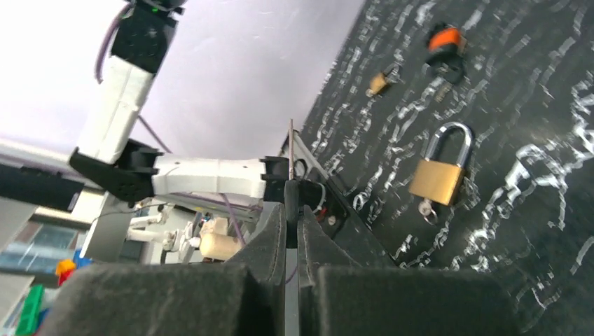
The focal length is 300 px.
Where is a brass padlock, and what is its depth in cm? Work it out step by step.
Position in the image: (438, 178)
Edges: (429, 199), (459, 122)
Apparent size = √((459 − 429)² + (199 − 122)²) = 83 px
Physical size ≈ 11.1 cm
Distance = focal length × physical size ÷ apparent size = 300 × 11.1 ÷ 83 = 40.1 cm
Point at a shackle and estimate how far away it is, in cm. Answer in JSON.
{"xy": [452, 125], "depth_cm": 40.9}
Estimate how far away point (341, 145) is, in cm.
65.1
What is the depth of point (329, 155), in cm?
68.1
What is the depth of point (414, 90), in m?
0.500
